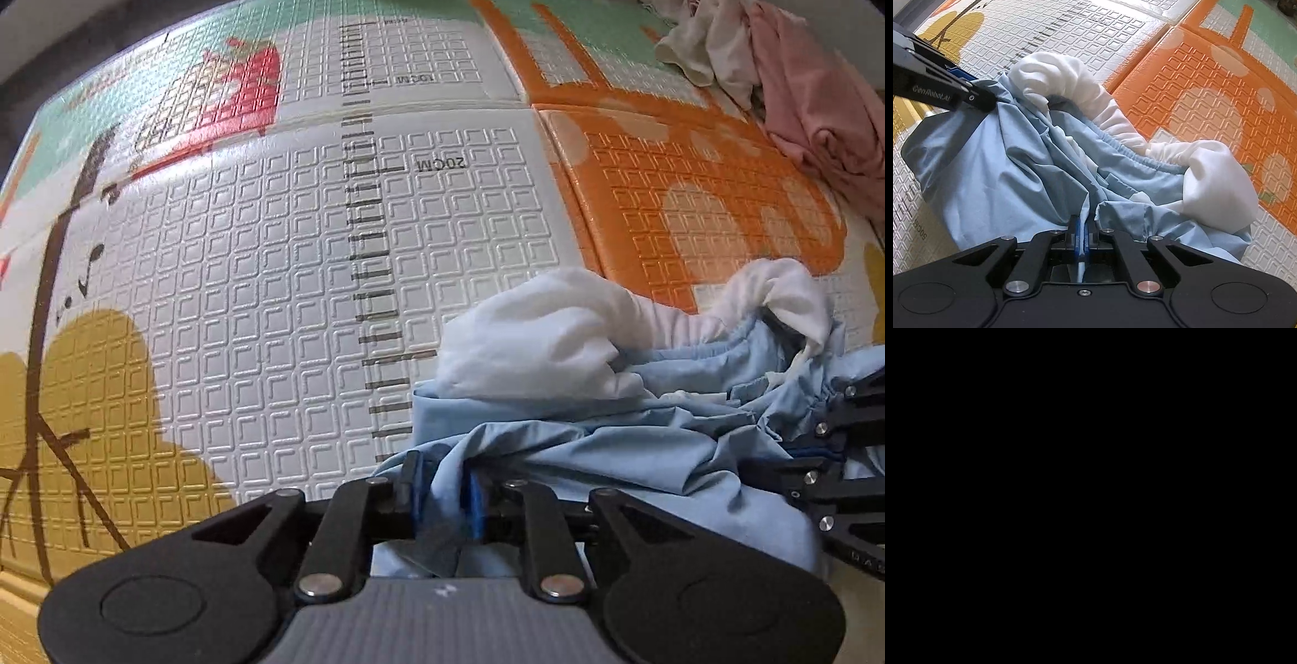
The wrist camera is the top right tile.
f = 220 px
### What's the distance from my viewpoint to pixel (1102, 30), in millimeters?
Pixel (1102, 30) sits about 237 mm away.

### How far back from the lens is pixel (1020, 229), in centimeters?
13.3 cm.

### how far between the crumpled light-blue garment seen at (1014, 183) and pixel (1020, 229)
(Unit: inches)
Straight line: 1.4 in.

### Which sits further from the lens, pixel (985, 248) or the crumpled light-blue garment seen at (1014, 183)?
The crumpled light-blue garment seen at (1014, 183) lies farther out.

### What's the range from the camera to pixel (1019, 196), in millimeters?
Depth: 150 mm.

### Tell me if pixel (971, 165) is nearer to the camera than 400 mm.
yep

